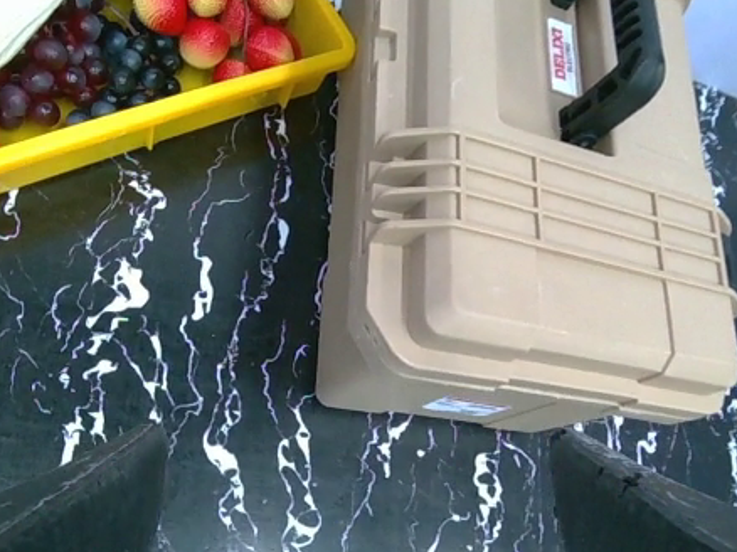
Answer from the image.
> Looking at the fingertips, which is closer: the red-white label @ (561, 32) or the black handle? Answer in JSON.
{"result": "black handle"}
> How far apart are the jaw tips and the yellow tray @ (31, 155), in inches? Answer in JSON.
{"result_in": 14.5}
